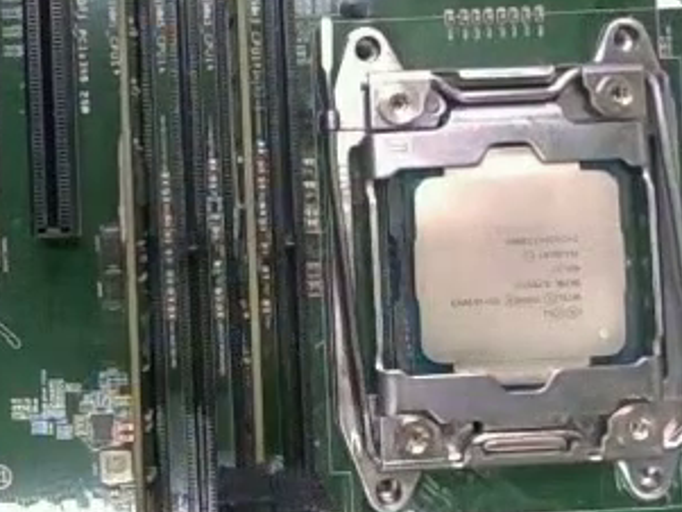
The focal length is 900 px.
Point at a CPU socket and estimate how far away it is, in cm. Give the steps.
Location: (519, 327)
Edge pixels: (507, 68), (524, 464)
Apparent size = sqrt((524 - 507)**2 + (464 - 68)**2) = 396 px
Physical size ~ 8.3 cm
Depth = focal length * physical size / apparent size = 900 * 8.3 / 396 = 18.9 cm
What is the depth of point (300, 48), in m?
0.193
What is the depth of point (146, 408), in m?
0.188
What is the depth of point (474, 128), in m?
0.187
